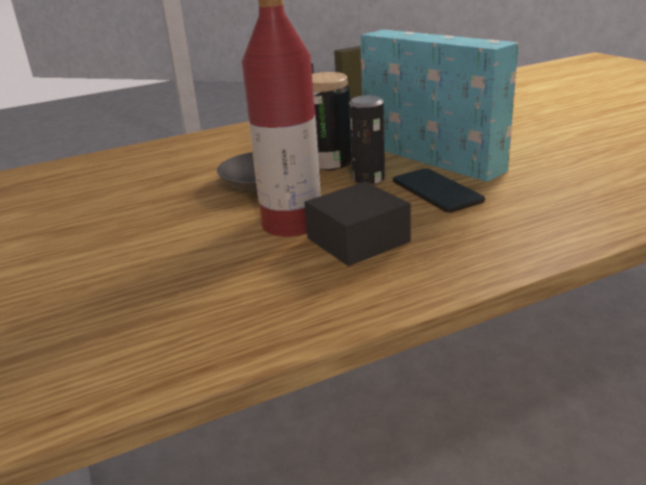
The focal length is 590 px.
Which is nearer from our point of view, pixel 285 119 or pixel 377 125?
pixel 285 119

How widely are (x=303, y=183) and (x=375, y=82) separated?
1.134 ft

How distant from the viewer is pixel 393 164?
1.026 meters

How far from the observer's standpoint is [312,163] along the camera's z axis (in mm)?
785

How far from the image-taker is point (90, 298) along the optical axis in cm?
70.6

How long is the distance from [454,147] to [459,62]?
0.446ft

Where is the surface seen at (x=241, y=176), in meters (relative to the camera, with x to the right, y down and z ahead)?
(-0.138, -0.112, 1.005)

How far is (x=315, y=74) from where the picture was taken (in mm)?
1001

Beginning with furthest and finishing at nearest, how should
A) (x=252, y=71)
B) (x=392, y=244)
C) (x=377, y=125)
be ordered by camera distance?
1. (x=377, y=125)
2. (x=392, y=244)
3. (x=252, y=71)

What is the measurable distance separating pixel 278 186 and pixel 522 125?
60.5 cm

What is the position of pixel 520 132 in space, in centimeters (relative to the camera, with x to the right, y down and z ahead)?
(37.1, -20.7, 112.6)

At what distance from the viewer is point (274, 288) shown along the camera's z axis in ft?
2.302

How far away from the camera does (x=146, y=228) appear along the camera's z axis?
2.840 ft

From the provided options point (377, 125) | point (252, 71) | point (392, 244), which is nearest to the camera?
point (252, 71)

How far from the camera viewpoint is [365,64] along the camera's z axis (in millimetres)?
1040

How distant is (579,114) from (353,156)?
0.540 metres

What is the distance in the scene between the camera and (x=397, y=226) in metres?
0.755

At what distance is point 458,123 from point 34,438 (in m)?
0.720

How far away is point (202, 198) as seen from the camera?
949 mm

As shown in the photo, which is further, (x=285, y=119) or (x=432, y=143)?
(x=432, y=143)

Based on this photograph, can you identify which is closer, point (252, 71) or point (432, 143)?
point (252, 71)

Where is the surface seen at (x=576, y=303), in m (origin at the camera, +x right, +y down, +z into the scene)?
(0.791, 0.190, 1.891)

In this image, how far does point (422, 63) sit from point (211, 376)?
617 millimetres
